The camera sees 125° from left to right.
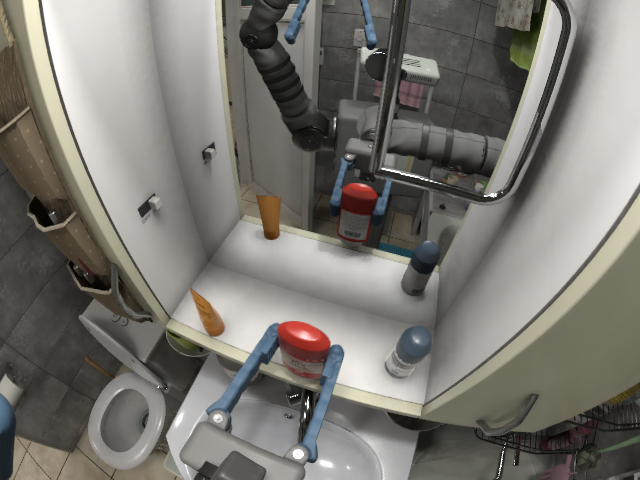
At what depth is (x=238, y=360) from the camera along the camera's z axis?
37.4 cm

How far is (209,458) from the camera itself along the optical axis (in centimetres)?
17.6

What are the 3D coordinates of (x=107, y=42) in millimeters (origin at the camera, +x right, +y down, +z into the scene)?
(-197, -183, 178)

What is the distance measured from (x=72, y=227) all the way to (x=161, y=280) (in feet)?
0.511

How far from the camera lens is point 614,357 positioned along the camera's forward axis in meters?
0.139

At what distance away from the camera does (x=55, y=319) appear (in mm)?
934

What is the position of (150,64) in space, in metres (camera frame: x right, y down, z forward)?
(-0.183, -0.189, 0.242)

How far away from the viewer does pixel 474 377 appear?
227mm

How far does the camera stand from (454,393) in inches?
10.11

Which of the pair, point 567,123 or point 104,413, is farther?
point 104,413

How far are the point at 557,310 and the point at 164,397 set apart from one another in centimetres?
136.9

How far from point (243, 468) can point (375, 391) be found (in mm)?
267

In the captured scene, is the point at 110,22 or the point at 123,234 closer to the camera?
the point at 110,22

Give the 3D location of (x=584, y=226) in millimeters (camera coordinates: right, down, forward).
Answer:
(159, -8, 126)

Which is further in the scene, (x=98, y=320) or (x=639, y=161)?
(x=98, y=320)

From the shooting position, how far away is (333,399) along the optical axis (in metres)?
0.668

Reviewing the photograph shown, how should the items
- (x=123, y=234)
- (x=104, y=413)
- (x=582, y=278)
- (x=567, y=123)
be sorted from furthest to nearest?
(x=104, y=413), (x=123, y=234), (x=567, y=123), (x=582, y=278)

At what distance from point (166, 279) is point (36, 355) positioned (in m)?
1.239

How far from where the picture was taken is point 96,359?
121.3 centimetres

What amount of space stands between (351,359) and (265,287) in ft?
0.581

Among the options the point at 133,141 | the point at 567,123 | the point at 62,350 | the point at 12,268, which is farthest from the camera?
the point at 62,350

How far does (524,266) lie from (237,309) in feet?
1.257

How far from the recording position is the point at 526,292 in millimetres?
184
